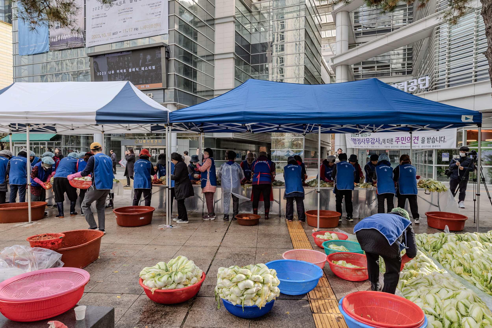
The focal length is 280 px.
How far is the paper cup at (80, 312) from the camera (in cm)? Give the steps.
Opposite edges: (80, 305), (80, 320)
True size ≈ 11.5 cm
Apparent size = 320 - 305 = 15 px
Depth = focal length × true size / apparent size = 280 × 11.5 / 15 = 214.7 cm
